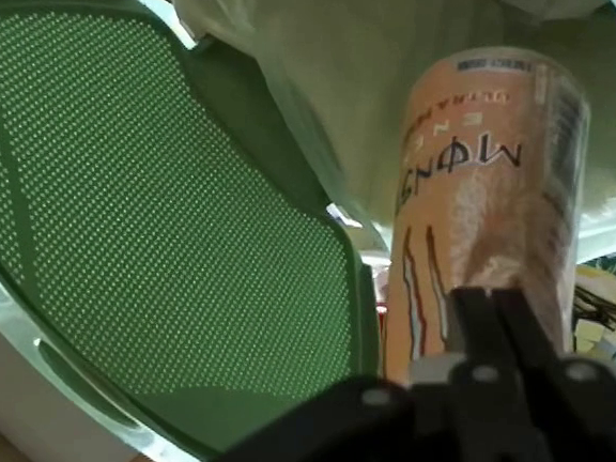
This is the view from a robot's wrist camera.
- further back: pixel (285, 126) or pixel (155, 220): pixel (285, 126)
- viewer distance to pixel (325, 42) (inches): 15.9
- closer one (pixel (33, 314), pixel (585, 404)): pixel (585, 404)
- pixel (155, 220) distance from pixel (287, 13) (inches): 4.8
